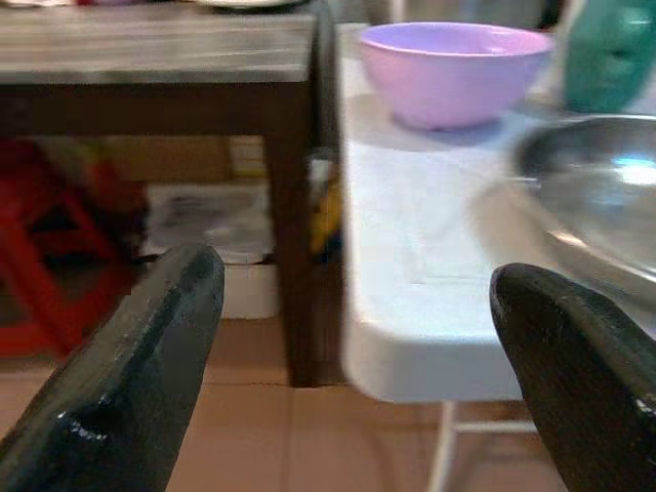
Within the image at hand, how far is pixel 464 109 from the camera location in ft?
0.98

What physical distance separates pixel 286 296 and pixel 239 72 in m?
0.42

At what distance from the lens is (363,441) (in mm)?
855

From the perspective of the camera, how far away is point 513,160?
231mm

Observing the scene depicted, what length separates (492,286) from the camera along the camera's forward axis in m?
0.10

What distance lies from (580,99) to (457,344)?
11.29 inches

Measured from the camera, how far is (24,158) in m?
0.88

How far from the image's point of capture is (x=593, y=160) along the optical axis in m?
0.26

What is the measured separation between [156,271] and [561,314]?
0.08 metres

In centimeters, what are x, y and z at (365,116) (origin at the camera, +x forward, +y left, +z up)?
(35.8, -2.8, 10.9)

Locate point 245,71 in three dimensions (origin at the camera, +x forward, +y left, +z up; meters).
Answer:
(0.495, 0.104, 0.205)

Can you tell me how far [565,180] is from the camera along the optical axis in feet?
0.83

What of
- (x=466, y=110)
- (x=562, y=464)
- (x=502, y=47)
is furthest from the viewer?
(x=502, y=47)

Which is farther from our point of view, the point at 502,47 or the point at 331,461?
the point at 331,461

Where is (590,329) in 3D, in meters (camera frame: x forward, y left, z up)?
(0.068, -0.042, -0.014)

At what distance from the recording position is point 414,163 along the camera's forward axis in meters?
0.28

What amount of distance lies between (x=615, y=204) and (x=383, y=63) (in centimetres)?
17.6

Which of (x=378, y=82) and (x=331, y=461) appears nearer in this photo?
(x=378, y=82)

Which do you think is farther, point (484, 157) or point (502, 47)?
point (502, 47)

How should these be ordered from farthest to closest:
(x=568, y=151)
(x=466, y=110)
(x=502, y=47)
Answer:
(x=502, y=47) → (x=466, y=110) → (x=568, y=151)

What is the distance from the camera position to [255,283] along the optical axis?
99.9cm

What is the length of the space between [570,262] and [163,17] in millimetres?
843

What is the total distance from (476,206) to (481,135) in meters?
0.10
